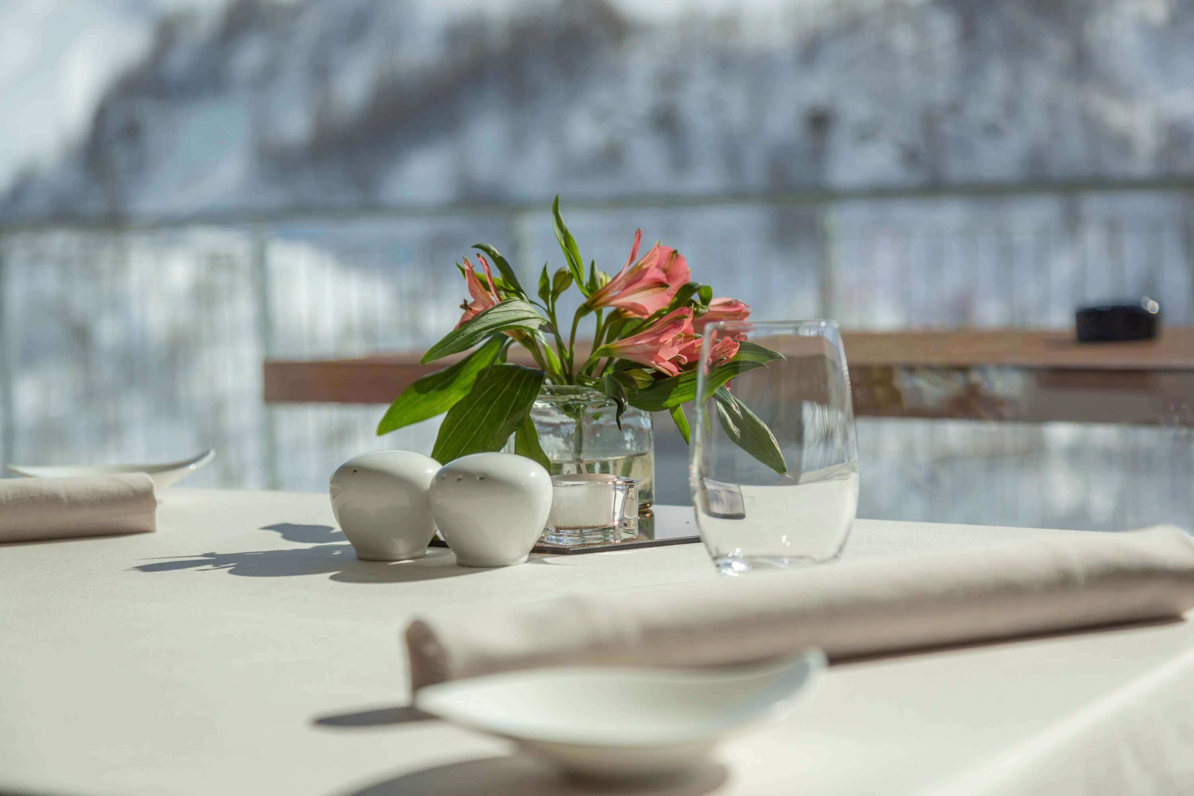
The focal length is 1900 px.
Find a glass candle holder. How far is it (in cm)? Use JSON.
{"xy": [592, 510], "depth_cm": 100.5}
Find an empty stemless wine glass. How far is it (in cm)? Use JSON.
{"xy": [773, 445], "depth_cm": 82.4}
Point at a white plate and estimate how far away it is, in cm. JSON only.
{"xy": [622, 711], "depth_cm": 64.5}
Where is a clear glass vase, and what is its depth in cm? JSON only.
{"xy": [595, 436], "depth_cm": 101.9}
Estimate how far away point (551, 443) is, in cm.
102.6
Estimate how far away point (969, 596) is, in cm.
76.7
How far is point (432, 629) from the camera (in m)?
0.694
